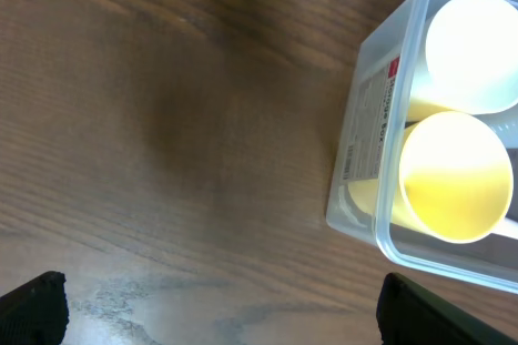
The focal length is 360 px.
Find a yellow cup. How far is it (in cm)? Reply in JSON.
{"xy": [455, 176], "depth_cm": 24.1}
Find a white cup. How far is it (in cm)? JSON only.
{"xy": [477, 59], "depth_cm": 22.3}
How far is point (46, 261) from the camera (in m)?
0.261
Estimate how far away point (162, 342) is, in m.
0.267
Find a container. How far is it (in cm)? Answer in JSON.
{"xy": [499, 263], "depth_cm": 30.9}
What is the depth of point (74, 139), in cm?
27.0
